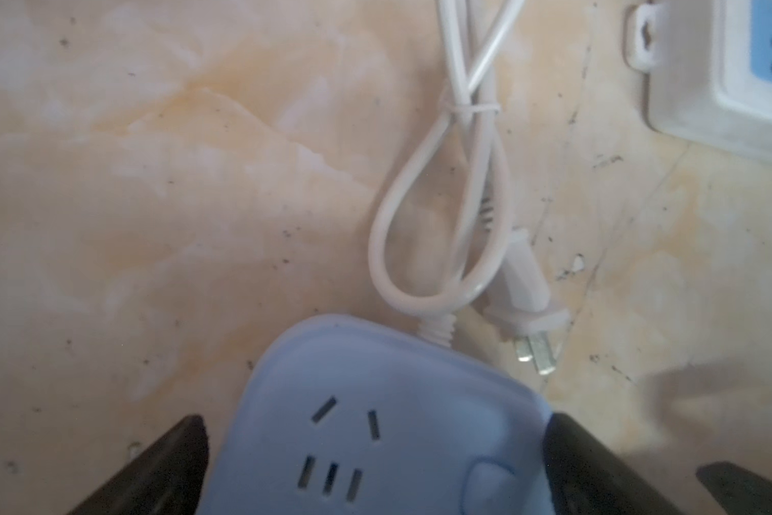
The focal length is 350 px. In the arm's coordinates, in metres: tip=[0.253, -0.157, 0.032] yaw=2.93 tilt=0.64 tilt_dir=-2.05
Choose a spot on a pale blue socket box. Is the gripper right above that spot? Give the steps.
Pale blue socket box: pixel (382, 441)
Spot straight below the gripper: (372, 438)
Offset right in the image ≈ 0.002 m
Offset up in the image ≈ 0.001 m
Image right, in the arm's axes = (cos(yaw), sin(yaw)) = (cos(2.93), sin(2.93)) = (-0.978, 0.210)
Image up, in the arm's axes = (-sin(yaw), cos(yaw)) = (-0.210, -0.978)
Move = offset right × image right + offset up × image up = 0.002 × (-0.978, 0.210) + 0.001 × (-0.210, -0.978) = (-0.002, -0.001) m
Target = tip + move = (0.253, -0.157) + (-0.002, -0.001) = (0.251, -0.158) m
Length of the move = √((-0.002)² + (-0.001)²) = 0.002 m
Lined up (within 0.02 m)? 0.002 < 0.02, so yes
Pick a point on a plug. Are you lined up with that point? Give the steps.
Plug: pixel (525, 302)
Spot straight below the gripper: (372, 438)
Offset right in the image ≈ 0.047 m
Offset up in the image ≈ 0.035 m
Image right, in the arm's axes = (cos(yaw), sin(yaw)) = (cos(2.93), sin(2.93)) = (-0.978, 0.210)
Image up, in the arm's axes = (-sin(yaw), cos(yaw)) = (-0.210, -0.978)
Move = offset right × image right + offset up × image up = 0.047 × (-0.978, 0.210) + 0.035 × (-0.210, -0.978) = (-0.053, -0.024) m
Target = tip + move = (0.253, -0.157) + (-0.053, -0.024) = (0.200, -0.181) m
Length of the move = √((-0.053)² + (-0.024)²) = 0.058 m
Lined up (within 0.02 m)? 0.058 ≥ 0.02, so no
